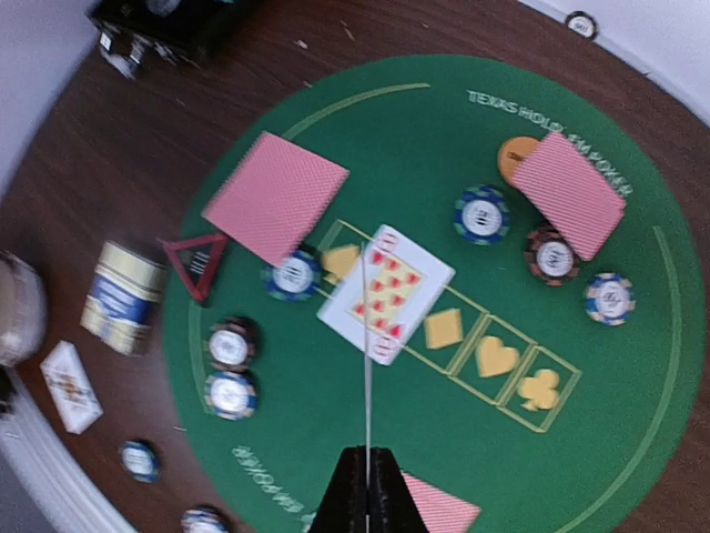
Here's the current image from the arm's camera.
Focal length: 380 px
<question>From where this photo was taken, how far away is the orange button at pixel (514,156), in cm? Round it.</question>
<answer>Roughly 28 cm</answer>
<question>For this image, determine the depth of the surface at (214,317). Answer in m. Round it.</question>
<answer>Roughly 0.30 m</answer>
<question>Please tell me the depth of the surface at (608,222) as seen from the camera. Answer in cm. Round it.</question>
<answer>Roughly 26 cm</answer>
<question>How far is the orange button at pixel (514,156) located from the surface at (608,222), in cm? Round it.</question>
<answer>Roughly 10 cm</answer>
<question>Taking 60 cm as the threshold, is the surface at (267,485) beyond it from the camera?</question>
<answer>No</answer>
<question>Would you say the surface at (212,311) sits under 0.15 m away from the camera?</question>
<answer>No</answer>
